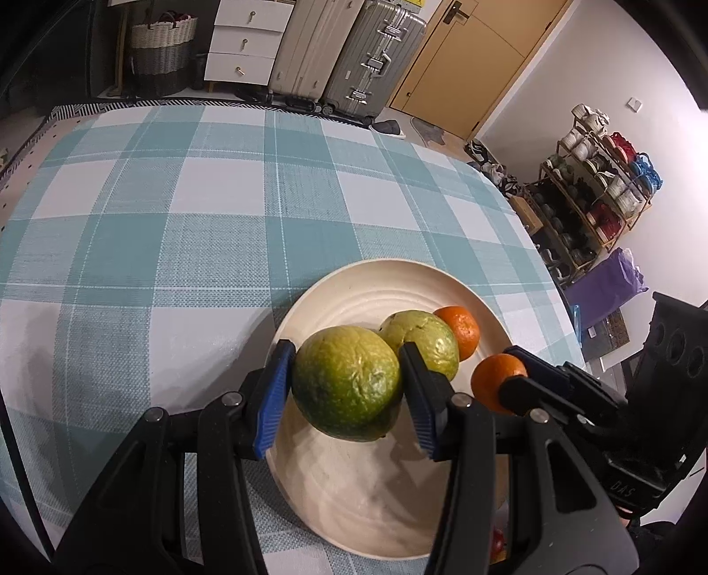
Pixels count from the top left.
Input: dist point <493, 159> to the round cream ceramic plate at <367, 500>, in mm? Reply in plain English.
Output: The Euclidean distance from point <493, 159> to the round cream ceramic plate at <367, 500> measures 2398mm.
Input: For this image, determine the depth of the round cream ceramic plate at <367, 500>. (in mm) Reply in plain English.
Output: The distance between the lens and the round cream ceramic plate at <367, 500> is 115mm.
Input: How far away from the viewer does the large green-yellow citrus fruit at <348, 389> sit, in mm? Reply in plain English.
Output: The large green-yellow citrus fruit at <348, 389> lies at roughly 92mm from the camera.
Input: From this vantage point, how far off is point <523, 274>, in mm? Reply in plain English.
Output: The depth at point <523, 274> is 312mm.
